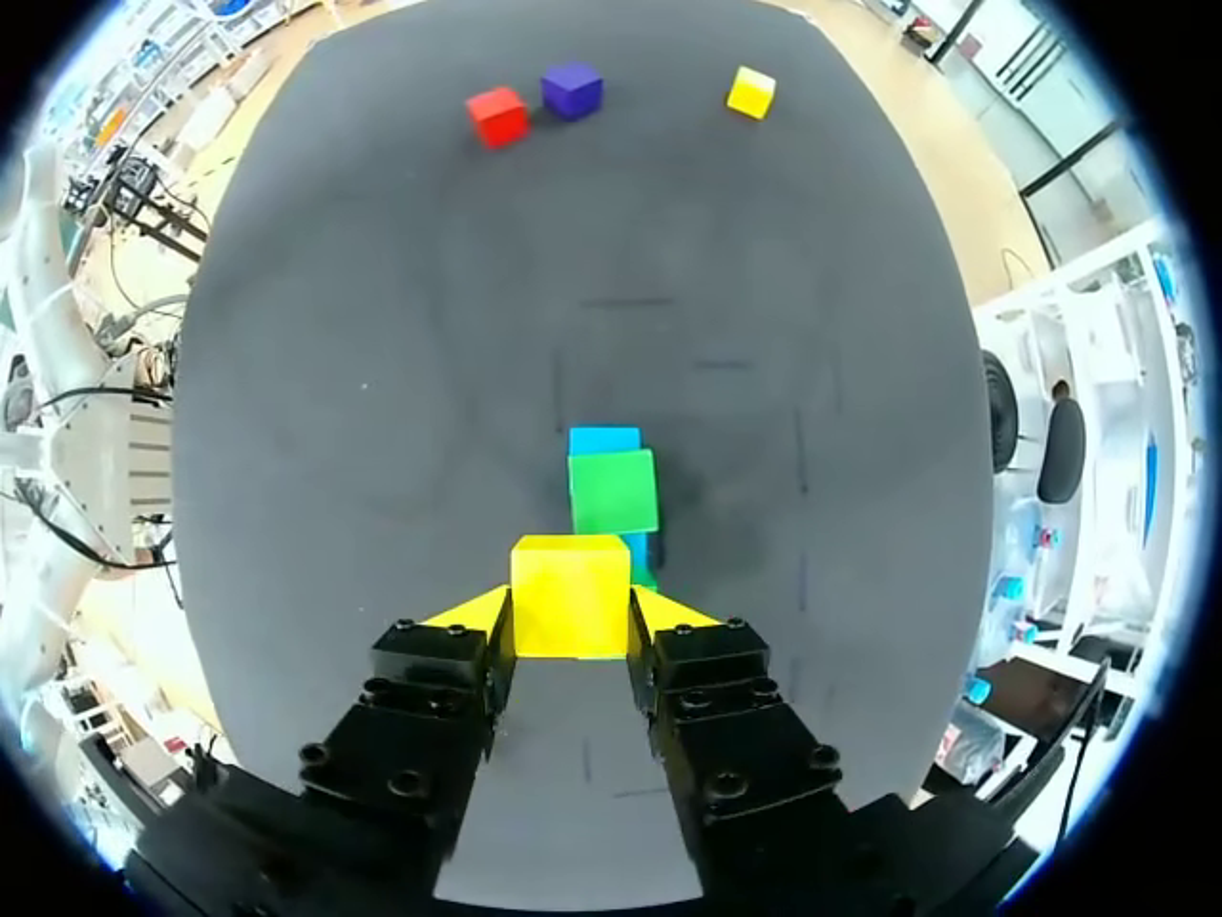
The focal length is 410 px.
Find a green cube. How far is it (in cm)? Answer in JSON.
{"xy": [613, 486], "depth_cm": 14.1}
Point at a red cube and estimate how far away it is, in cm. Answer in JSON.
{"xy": [499, 113], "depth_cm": 18.4}
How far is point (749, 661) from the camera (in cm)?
6.6
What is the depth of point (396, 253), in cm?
20.7
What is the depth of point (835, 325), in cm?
20.2
